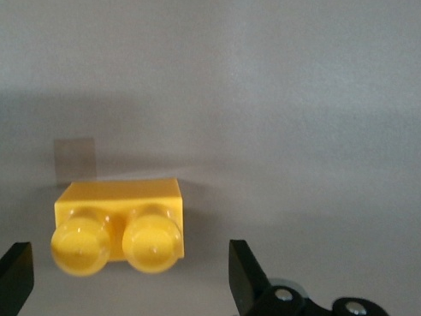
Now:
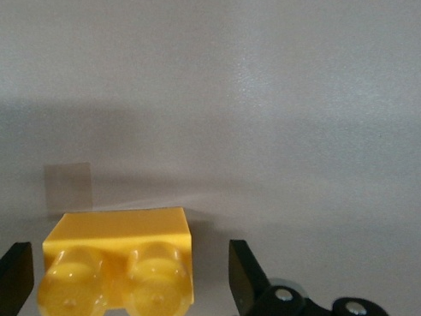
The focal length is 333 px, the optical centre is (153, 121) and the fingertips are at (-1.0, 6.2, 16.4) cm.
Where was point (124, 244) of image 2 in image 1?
[124, 205]
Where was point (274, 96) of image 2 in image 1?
[259, 80]
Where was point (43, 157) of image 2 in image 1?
[52, 133]
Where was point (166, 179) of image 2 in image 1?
[162, 154]
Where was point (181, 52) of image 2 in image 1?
[177, 39]
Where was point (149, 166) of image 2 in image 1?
[147, 142]
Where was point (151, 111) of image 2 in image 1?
[149, 93]
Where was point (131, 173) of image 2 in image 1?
[131, 147]
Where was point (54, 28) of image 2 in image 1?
[62, 17]
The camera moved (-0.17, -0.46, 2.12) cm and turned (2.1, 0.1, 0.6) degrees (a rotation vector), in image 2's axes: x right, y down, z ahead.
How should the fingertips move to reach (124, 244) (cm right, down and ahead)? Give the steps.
Same point in image 1: (124, 205)
Lens distortion: small
Without the rotation = (124, 205) rotated by (-2.1, -0.1, -0.6) degrees = (124, 218)
Disparity in y = 218 - 244 = -26 px
Pixels from centre = 218 - 121 = 97 px
Depth = (focal length * move down - pixels from centre * move ahead) / disparity = (333 * (-0.46) - 97 * 2.12) / (-26) = (-153.18 - 205.64) / (-26) = -358.82 / (-26) = 13.8 cm
Right of the camera = (x - centre x) * depth / focal length = (124 - 153) * 13.8 / 333 = -1.2 cm
Down from the camera = (y - centre y) * depth / focal length = (244 - 121) * 13.8 / 333 = 5.1 cm
Offset = (right, down, depth) - fingertips = (-1.2, 5.1, 13.8) - (-1.0, 6.2, 16.4) = (-0.2, -1.1, -2.6) cm
Between the fingers? maybe
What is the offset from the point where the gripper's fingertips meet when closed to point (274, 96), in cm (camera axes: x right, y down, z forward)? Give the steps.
Same point in image 1: (259, 80)
Lens distortion: small
Without the rotation = (259, 80) rotated by (-2.1, -0.1, -0.6) degrees = (258, 91)
Disparity in x = 258 - 274 = -16 px
Pixels from centre = 258 - 153 = 105 px
Depth = (focal length * move right - pixels from centre * move ahead) / disparity = (333 * (-0.17) - 105 * 2.12) / (-16) = (-56.61 - 222.6) / (-16) = -279.21 / (-16) = 17.5 cm
Right of the camera = (x - centre x) * depth / focal length = (274 - 153) * 17.5 / 333 = 6.4 cm
Down from the camera = (y - centre y) * depth / focal length = (96 - 121) * 17.5 / 333 = -1.3 cm
Offset = (right, down, depth) - fingertips = (6.4, -1.3, 17.5) - (-1.0, 6.2, 16.4) = (7.4, -7.5, 1.1) cm
Between the fingers? no
